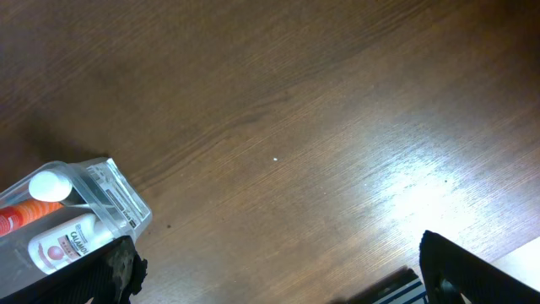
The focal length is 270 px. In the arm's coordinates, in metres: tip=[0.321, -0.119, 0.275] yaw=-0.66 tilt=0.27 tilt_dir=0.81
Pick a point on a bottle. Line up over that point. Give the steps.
Bottle: pixel (59, 246)
Where the gripper would land: (263, 143)
Gap right in the image ~ -0.270 m
Gap up in the image ~ -0.133 m
Image right, in the arm's axes = (cos(yaw), sin(yaw)) = (cos(-0.66), sin(-0.66)) = (0.790, -0.613)
Image up, in the arm's axes = (-sin(yaw), cos(yaw)) = (0.613, 0.790)
Move = gap right * image right + gap up * image up = -0.270 * (0.790, -0.613) + (-0.133) * (0.613, 0.790) = (-0.295, 0.060) m
Goal = tip + move = (0.321, -0.119) + (-0.295, 0.060) = (0.026, -0.059) m
Length of the move = sqrt((-0.295)**2 + 0.060**2) = 0.301 m
Lined up already (within 0.02 m)? 0.301 >= 0.02, so no
